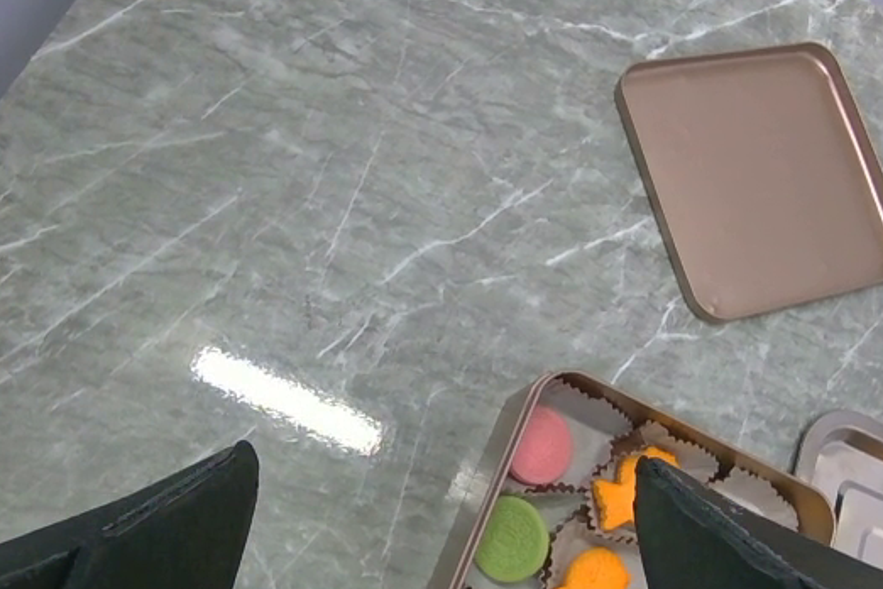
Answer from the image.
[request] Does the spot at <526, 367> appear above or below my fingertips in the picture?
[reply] above
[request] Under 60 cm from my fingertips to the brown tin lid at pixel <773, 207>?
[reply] yes
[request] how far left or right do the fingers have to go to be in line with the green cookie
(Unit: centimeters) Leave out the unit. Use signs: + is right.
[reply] 2.8
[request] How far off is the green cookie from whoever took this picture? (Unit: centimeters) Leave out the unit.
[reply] 34.2
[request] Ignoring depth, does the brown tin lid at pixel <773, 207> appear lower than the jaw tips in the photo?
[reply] no
